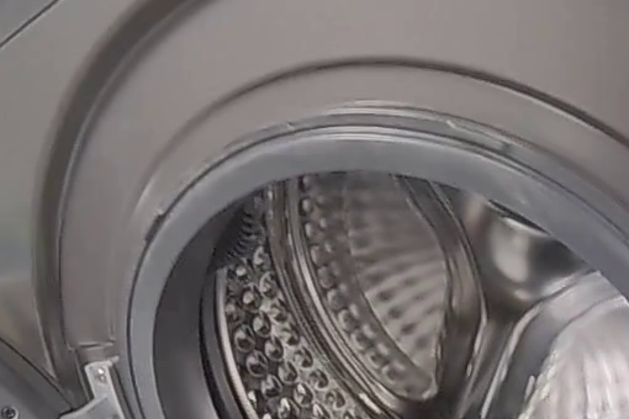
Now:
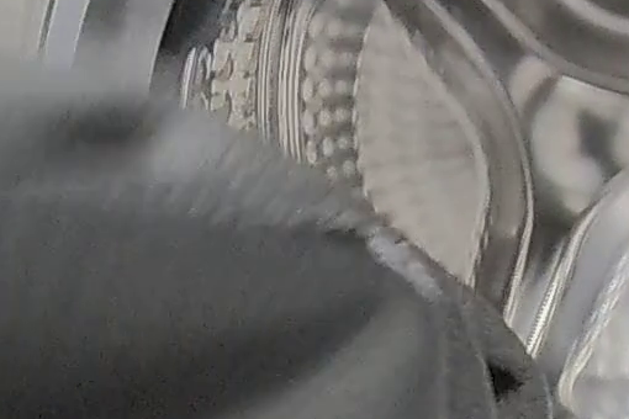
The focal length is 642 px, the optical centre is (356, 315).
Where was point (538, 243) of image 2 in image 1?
[493, 319]
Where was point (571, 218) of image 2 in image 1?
[518, 307]
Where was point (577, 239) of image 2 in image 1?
[523, 325]
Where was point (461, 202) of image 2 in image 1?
[436, 278]
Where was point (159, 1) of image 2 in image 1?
[207, 256]
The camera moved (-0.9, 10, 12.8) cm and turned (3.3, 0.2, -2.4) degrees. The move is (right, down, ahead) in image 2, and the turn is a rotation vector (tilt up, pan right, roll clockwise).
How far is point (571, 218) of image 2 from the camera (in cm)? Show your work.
Match in image 1: (518, 307)
Lens distortion: too large to triangulate
Depth ≈ 42.5 cm
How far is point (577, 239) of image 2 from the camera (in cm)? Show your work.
Match in image 1: (523, 325)
Lens distortion: too large to triangulate
Depth ≈ 42.7 cm
